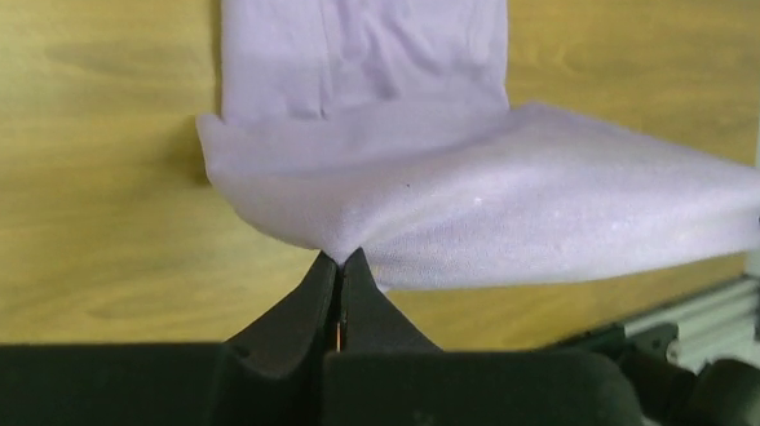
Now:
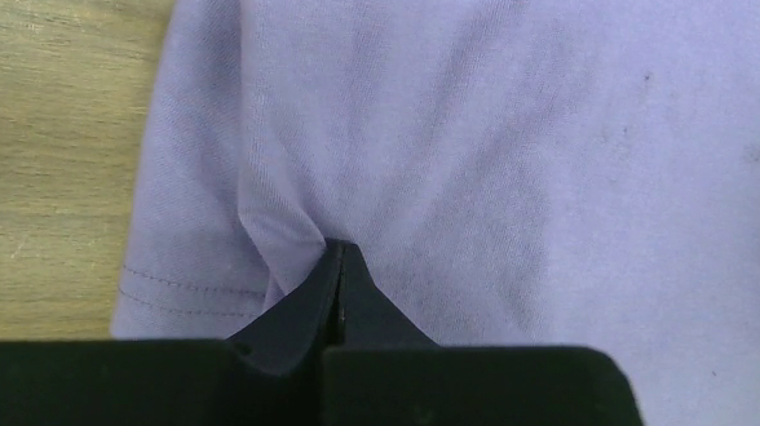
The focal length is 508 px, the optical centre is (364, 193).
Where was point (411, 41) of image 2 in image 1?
out of view
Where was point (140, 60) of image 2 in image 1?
out of view
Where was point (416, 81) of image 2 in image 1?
out of view
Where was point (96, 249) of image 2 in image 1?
out of view
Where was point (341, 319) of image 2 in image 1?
on the gripper
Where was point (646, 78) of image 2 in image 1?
out of view
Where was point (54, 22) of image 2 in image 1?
out of view
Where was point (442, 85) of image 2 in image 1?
out of view
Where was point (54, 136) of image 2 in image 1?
out of view
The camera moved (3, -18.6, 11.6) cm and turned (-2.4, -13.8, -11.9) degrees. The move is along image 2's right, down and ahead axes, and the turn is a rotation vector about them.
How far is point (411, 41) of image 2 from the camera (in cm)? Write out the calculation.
In image 1: out of view, so can't triangulate
Depth ~ 14.3 cm
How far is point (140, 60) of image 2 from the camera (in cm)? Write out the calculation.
In image 1: out of view, so can't triangulate
Depth ~ 13.4 cm
